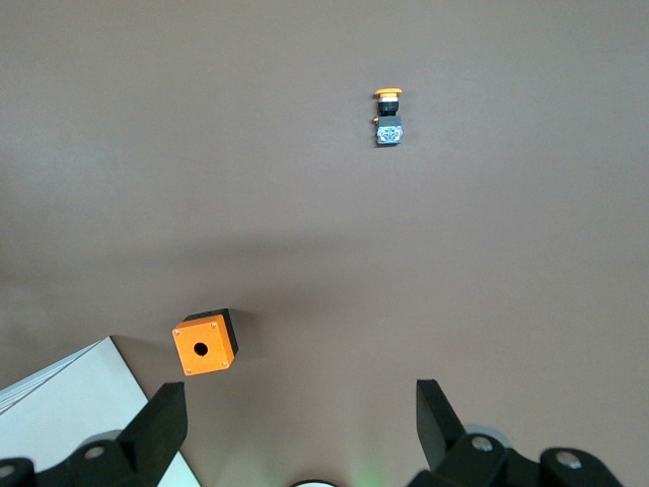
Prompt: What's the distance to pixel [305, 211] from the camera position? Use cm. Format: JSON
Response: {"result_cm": 61.9}

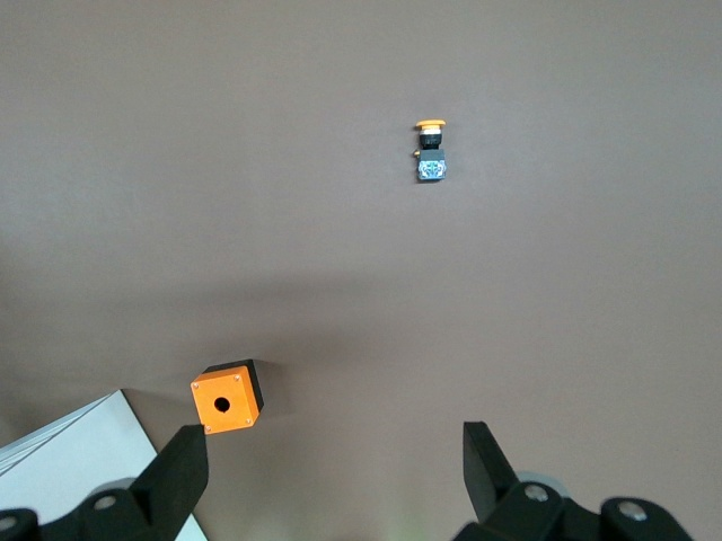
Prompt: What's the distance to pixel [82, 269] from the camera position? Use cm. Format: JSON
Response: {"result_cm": 63.9}

